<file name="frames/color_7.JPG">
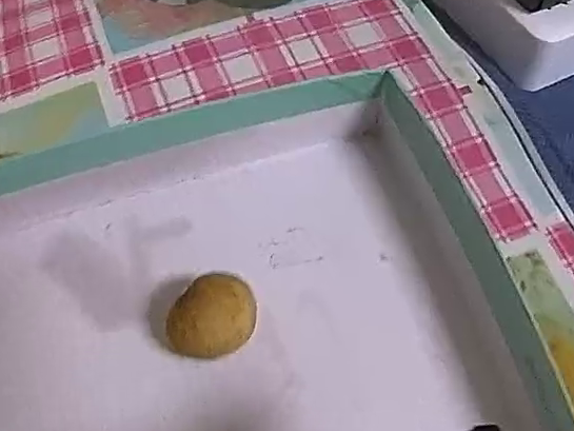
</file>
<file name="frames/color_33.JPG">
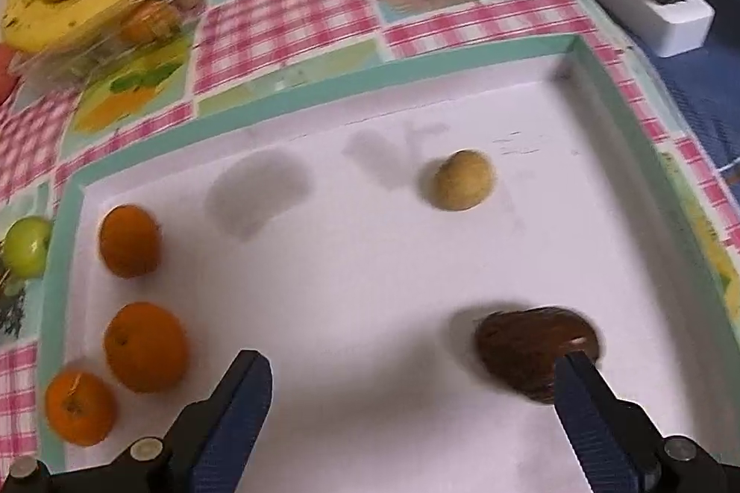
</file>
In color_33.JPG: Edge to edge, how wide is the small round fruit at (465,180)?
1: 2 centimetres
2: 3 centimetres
2
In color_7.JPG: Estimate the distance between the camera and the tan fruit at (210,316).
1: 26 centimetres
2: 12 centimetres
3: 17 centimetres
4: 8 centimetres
3
